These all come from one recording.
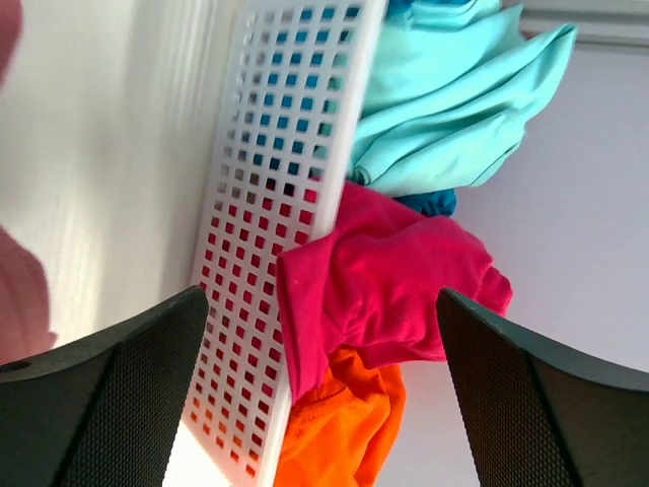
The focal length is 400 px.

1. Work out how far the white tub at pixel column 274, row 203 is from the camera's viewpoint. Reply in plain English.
Roughly 8.0 inches from the viewpoint.
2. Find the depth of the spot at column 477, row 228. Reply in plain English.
Looks like 15.6 inches.
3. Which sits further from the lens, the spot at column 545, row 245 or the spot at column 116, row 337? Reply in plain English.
The spot at column 545, row 245 is more distant.
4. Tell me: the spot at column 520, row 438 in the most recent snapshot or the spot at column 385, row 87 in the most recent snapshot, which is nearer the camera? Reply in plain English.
Should be the spot at column 520, row 438 in the most recent snapshot.
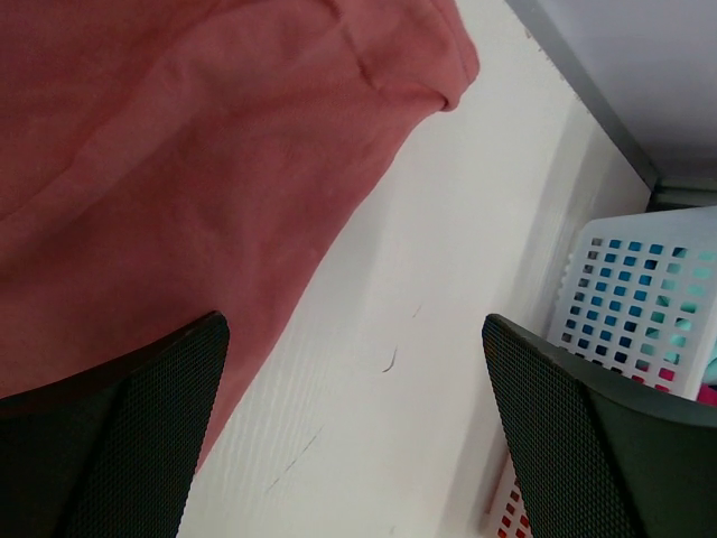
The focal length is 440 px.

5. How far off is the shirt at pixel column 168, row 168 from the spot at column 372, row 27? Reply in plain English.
Just about 3.6 inches.
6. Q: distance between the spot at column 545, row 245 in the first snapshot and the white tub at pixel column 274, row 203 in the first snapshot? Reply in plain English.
Close to 11.3 inches.
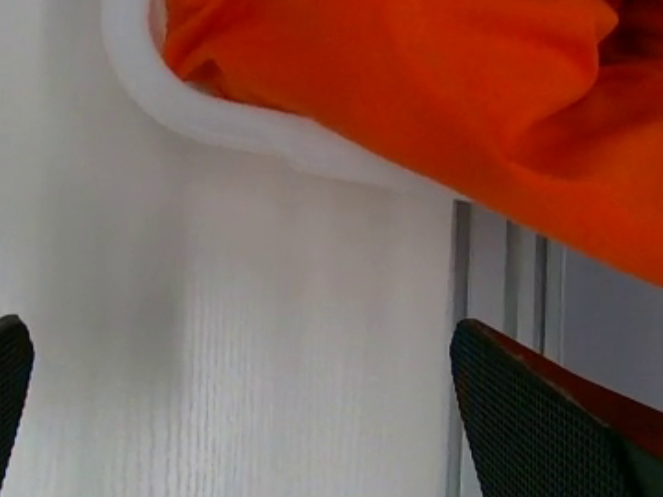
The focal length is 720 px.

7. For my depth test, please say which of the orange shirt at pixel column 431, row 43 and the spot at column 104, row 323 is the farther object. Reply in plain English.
That would be the spot at column 104, row 323.
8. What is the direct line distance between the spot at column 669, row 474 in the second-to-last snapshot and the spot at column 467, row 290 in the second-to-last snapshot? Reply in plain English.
8.2 inches
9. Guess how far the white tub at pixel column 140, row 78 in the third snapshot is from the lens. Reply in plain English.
Its depth is about 8.1 inches.
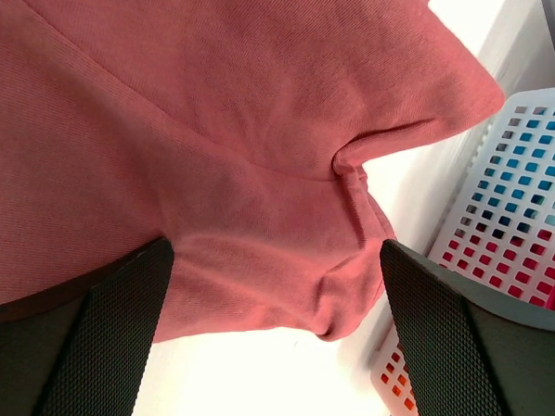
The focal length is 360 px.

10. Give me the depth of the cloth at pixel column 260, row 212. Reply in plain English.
5.7 inches, roughly.
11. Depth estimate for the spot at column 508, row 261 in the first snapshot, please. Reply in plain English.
15.1 inches, roughly.
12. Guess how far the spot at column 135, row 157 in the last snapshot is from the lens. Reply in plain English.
Close to 4.7 inches.
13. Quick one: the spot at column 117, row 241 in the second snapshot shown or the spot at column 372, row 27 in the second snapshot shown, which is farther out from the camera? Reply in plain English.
The spot at column 372, row 27 in the second snapshot shown is more distant.
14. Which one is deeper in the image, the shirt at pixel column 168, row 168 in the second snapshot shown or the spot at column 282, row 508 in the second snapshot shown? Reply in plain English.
That would be the spot at column 282, row 508 in the second snapshot shown.
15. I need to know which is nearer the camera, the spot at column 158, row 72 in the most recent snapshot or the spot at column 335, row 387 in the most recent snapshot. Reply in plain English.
The spot at column 158, row 72 in the most recent snapshot is nearer.
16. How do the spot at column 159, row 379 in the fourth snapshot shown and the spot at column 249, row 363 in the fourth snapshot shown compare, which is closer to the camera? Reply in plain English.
That would be the spot at column 159, row 379 in the fourth snapshot shown.
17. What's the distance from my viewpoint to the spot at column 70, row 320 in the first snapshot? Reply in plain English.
Roughly 7.7 inches from the viewpoint.
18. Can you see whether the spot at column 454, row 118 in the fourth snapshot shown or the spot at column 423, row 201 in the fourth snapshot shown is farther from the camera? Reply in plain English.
The spot at column 423, row 201 in the fourth snapshot shown, it's more distant.
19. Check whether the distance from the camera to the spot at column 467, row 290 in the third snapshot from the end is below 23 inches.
yes
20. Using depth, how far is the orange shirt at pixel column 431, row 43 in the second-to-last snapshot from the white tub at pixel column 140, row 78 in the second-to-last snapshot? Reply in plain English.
About 3.3 inches apart.
